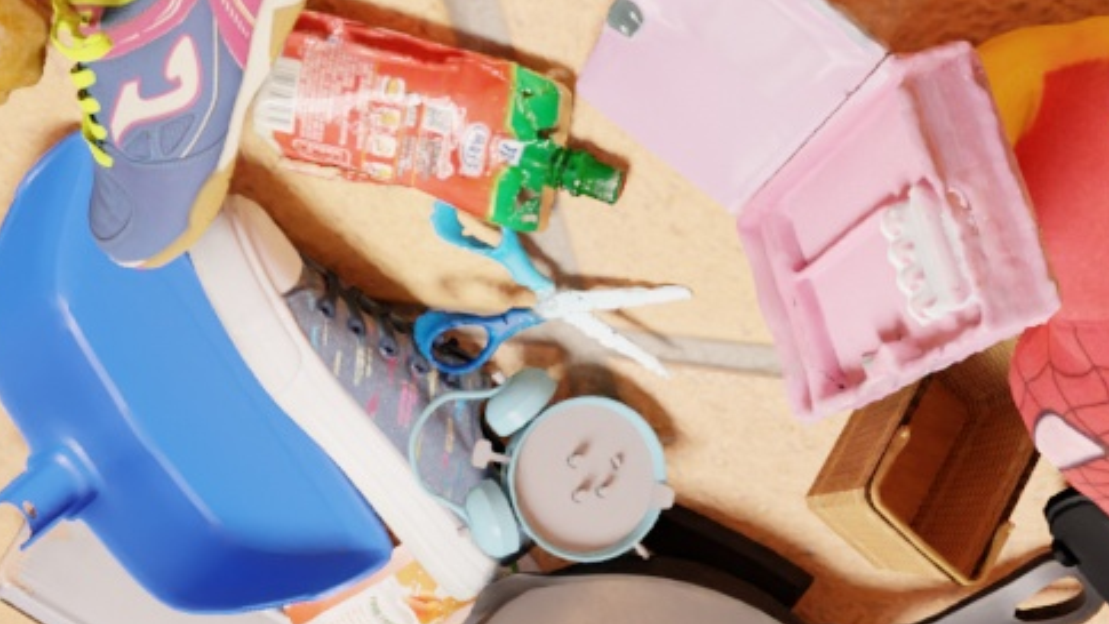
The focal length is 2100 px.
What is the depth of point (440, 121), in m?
0.838
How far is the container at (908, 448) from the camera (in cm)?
83.8
